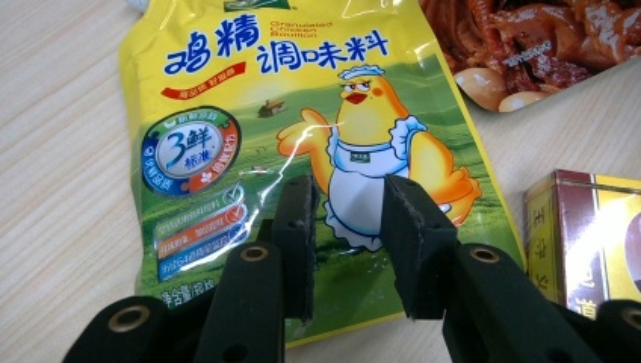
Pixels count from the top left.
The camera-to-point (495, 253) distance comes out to 68 millimetres.
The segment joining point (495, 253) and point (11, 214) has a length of 192 millimetres.
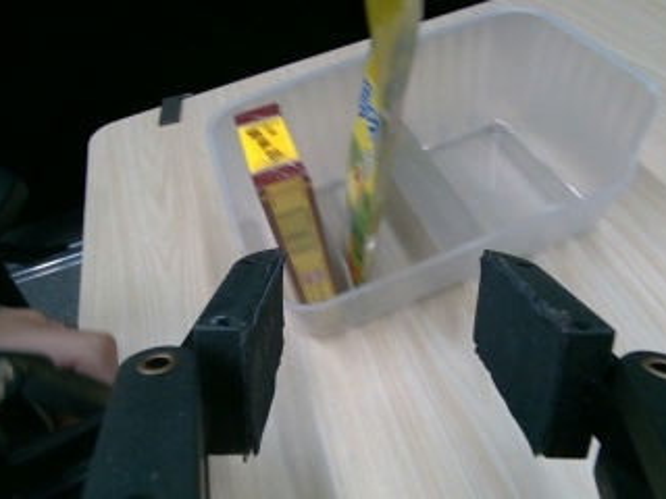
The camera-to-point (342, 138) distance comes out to 340 millimetres.
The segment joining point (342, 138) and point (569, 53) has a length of 159 millimetres.
